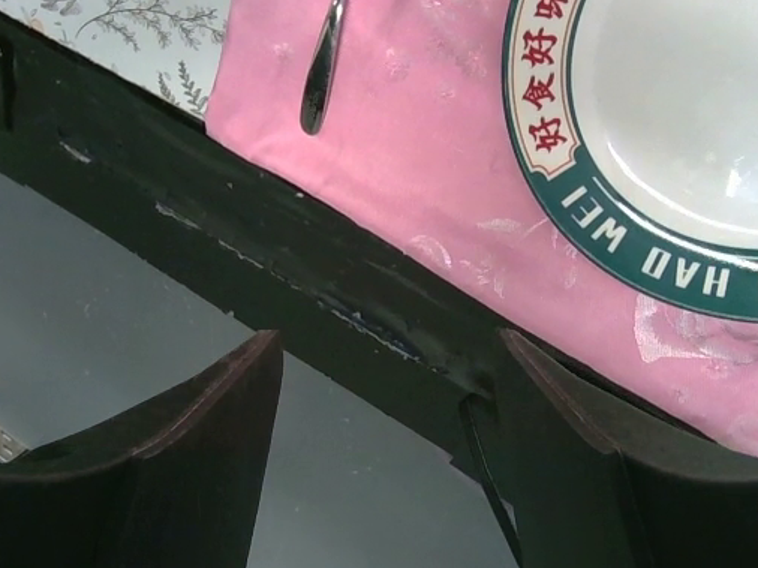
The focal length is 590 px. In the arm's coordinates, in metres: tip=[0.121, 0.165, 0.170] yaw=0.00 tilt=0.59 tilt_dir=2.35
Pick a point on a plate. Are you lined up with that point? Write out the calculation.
Plate: pixel (688, 50)
Where the gripper would land: (521, 187)
Gap right in the image ≈ 0.054 m
Gap up in the image ≈ 0.058 m
Image right, in the arm's axes = (cos(yaw), sin(yaw)) = (cos(0.00), sin(0.00)) = (1.000, 0.000)
Image up, in the arm's axes = (-sin(yaw), cos(yaw)) = (0.000, 1.000)
Move = gap right × image right + gap up × image up = 0.054 × (1.000, 0.000) + 0.058 × (0.000, 1.000) = (0.054, 0.058) m
Goal = tip + move = (0.121, 0.165) + (0.054, 0.058) = (0.175, 0.223) m
Distance to move = √(0.054² + 0.058²) = 0.079 m
Lined up (within 0.02 m)? 0.079 ≥ 0.02, so no
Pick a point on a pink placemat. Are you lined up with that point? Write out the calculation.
Pink placemat: pixel (412, 156)
Where the gripper would land: (521, 187)
Gap right in the image ≈ -0.061 m
Gap up in the image ≈ 0.002 m
Image right, in the arm's axes = (cos(yaw), sin(yaw)) = (cos(0.00), sin(0.00)) = (1.000, 0.000)
Image up, in the arm's axes = (-sin(yaw), cos(yaw)) = (0.000, 1.000)
Move = gap right × image right + gap up × image up = -0.061 × (1.000, 0.000) + 0.002 × (0.000, 1.000) = (-0.061, 0.002) m
Goal = tip + move = (0.121, 0.165) + (-0.061, 0.002) = (0.060, 0.167) m
Distance to move = √((-0.061)² + 0.002²) = 0.061 m
Lined up (within 0.02 m)? 0.061 ≥ 0.02, so no
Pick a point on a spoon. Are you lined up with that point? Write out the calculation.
Spoon: pixel (309, 110)
Where the gripper would land: (521, 187)
Gap right in the image ≈ -0.121 m
Gap up in the image ≈ 0.020 m
Image right, in the arm's axes = (cos(yaw), sin(yaw)) = (cos(0.00), sin(0.00)) = (1.000, 0.000)
Image up, in the arm's axes = (-sin(yaw), cos(yaw)) = (0.000, 1.000)
Move = gap right × image right + gap up × image up = -0.121 × (1.000, 0.000) + 0.020 × (0.000, 1.000) = (-0.121, 0.020) m
Goal = tip + move = (0.121, 0.165) + (-0.121, 0.020) = (0.000, 0.185) m
Distance to move = √((-0.121)² + 0.020²) = 0.123 m
Lined up (within 0.02 m)? 0.123 ≥ 0.02, so no
